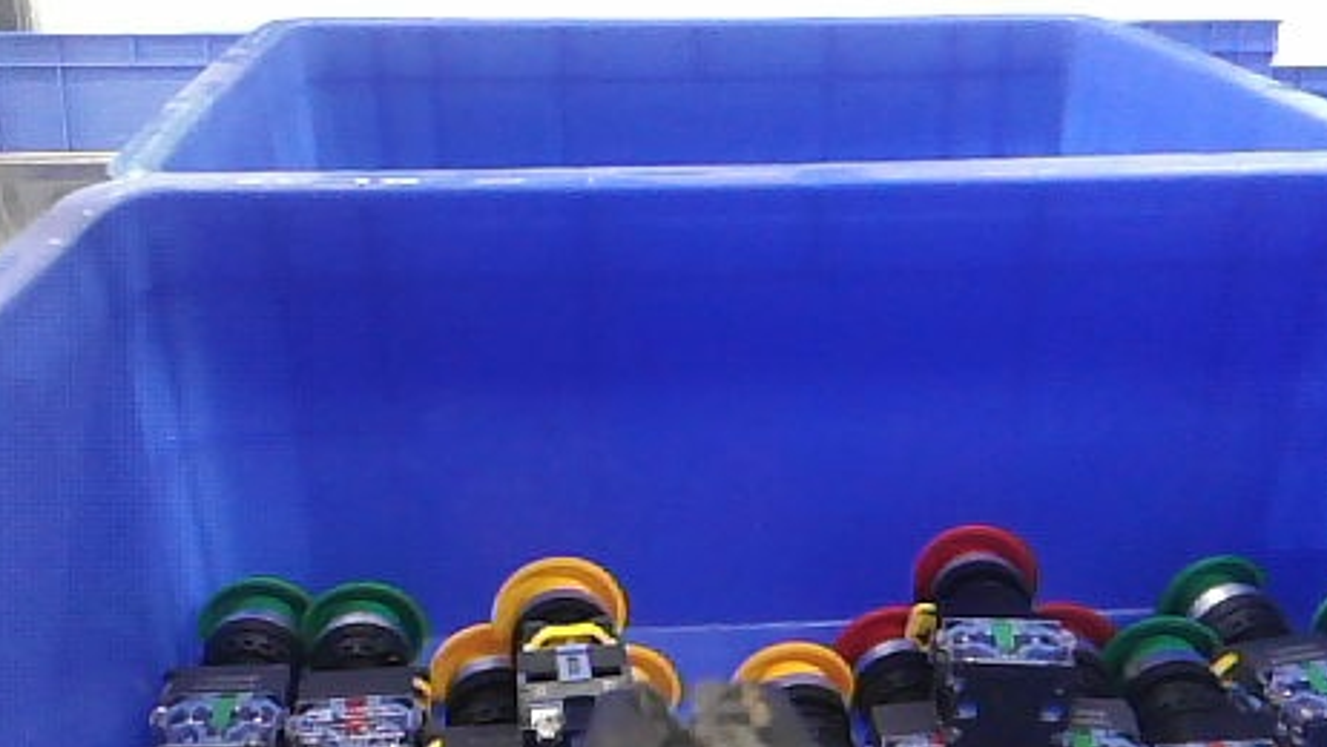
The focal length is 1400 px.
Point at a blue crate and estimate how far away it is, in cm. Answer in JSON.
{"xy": [320, 93], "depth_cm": 71.2}
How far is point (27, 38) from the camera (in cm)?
135.2
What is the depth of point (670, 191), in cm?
41.8
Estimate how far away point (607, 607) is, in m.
0.404
